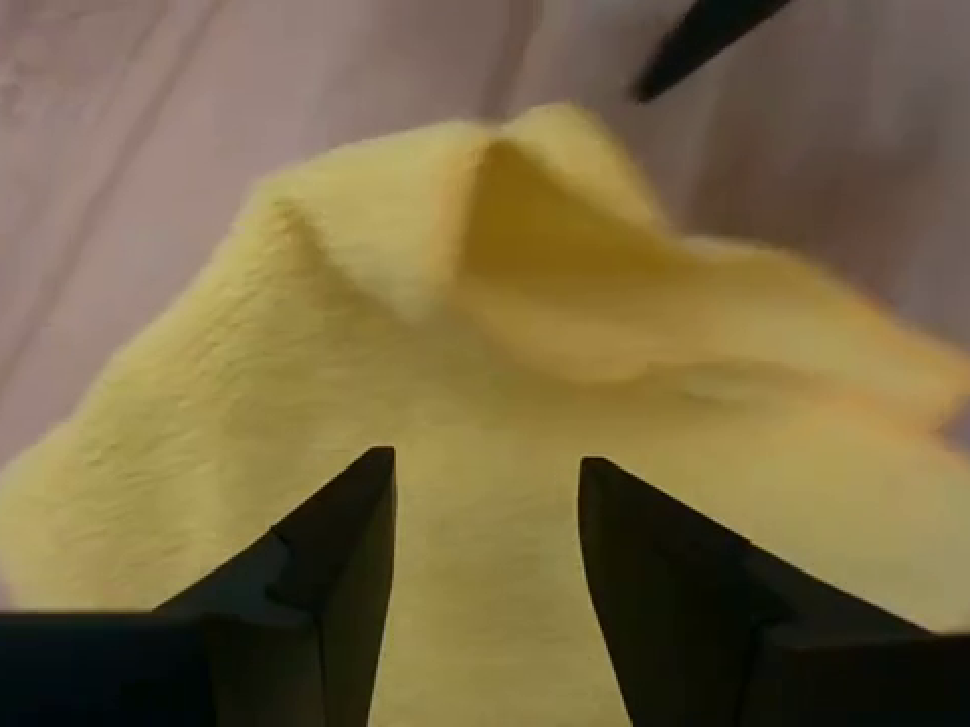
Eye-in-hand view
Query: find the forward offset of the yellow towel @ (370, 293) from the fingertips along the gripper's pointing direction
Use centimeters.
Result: 3 centimeters from the fingertips.
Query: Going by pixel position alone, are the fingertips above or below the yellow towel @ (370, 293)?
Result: The fingertips appear below the yellow towel @ (370, 293) in the 2D image.
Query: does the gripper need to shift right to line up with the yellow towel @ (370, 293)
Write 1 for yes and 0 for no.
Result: 0
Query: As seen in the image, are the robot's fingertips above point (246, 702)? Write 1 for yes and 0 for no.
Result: 1.
